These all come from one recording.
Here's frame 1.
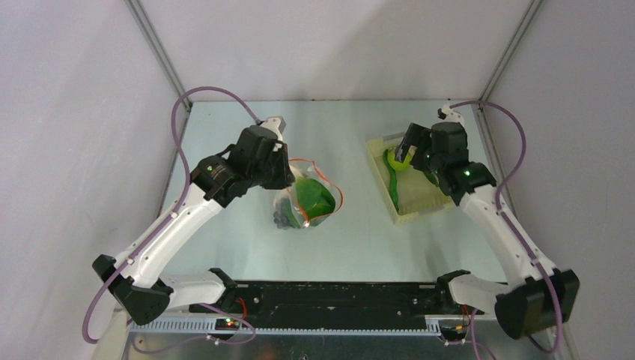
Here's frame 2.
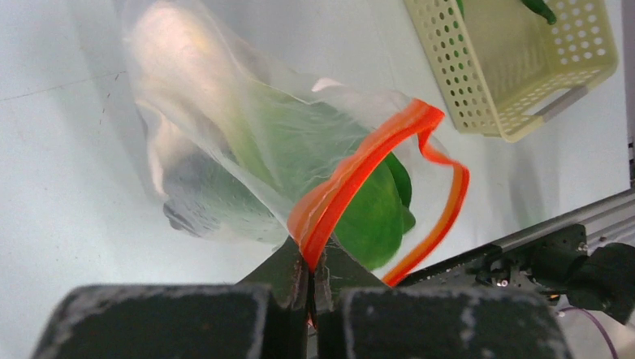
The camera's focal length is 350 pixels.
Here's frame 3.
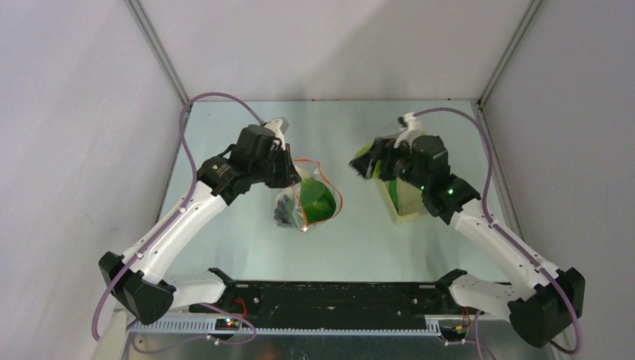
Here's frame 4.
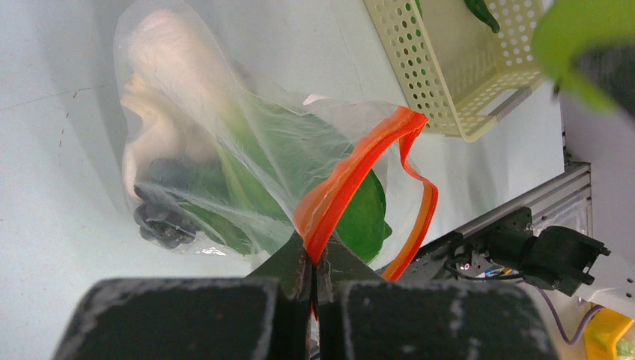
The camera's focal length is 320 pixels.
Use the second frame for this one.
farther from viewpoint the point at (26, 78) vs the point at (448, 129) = point at (448, 129)
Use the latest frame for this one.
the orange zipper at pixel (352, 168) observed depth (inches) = 4.2
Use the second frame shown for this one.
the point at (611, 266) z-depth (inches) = 16.7
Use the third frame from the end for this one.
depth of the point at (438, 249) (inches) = 19.1
